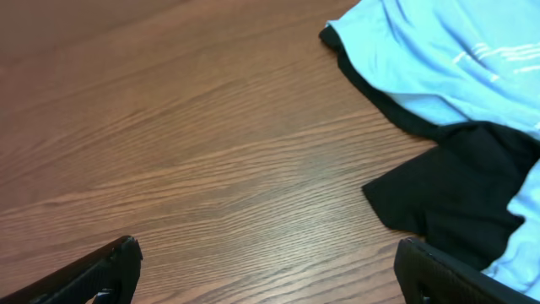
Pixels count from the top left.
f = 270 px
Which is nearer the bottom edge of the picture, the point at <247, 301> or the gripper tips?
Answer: the point at <247, 301>
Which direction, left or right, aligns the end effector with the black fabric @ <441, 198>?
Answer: right
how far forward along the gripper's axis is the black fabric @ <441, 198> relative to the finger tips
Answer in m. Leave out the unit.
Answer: 0.172
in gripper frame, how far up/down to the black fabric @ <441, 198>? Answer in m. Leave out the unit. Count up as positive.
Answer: -0.094
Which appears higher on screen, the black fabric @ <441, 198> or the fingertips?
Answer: the black fabric @ <441, 198>
